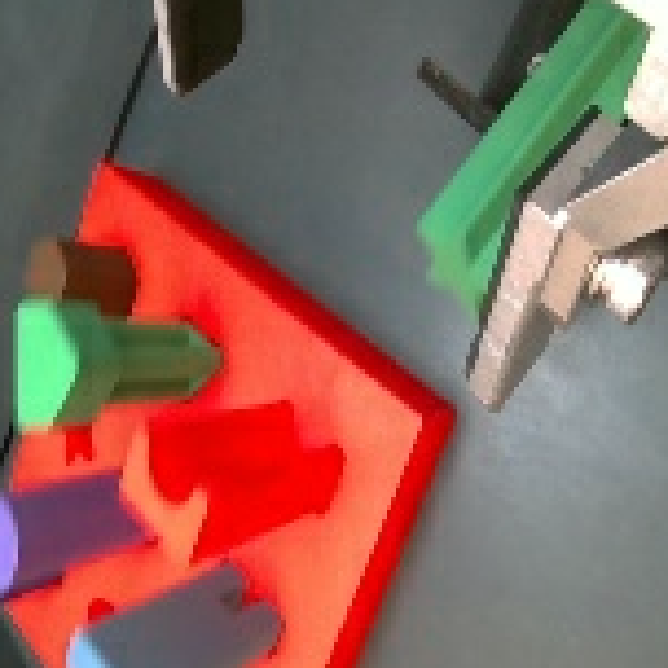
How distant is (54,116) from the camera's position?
17.33 inches

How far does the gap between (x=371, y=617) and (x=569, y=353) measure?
0.143 m

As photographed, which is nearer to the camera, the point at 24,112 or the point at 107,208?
the point at 107,208

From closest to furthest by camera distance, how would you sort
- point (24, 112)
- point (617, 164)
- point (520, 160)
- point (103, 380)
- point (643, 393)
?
point (617, 164)
point (520, 160)
point (103, 380)
point (643, 393)
point (24, 112)

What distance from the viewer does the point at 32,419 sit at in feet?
0.918

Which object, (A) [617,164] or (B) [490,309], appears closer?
(A) [617,164]

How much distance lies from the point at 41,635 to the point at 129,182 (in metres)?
0.221

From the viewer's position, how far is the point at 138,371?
0.307 metres

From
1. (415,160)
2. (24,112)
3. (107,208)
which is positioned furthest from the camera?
(24,112)

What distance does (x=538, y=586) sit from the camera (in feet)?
1.093

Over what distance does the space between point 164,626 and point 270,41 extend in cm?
25.3

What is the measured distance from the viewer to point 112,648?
26.9 cm

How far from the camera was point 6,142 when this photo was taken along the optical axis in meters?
0.438

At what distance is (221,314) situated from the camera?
1.176ft

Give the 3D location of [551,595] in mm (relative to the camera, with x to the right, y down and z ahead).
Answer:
(102, 92, 330)

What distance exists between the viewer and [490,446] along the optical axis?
0.344 m

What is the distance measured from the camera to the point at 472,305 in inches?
9.61

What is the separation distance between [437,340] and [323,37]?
14.4 cm

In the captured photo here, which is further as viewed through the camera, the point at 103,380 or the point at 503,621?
the point at 503,621

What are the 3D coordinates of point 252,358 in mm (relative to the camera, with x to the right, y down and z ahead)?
(-42, 9, 349)

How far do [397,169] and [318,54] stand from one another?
0.072 m

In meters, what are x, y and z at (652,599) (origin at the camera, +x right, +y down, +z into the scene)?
(0.140, 0.088, 0.310)

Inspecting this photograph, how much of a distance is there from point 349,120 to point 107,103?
172 millimetres
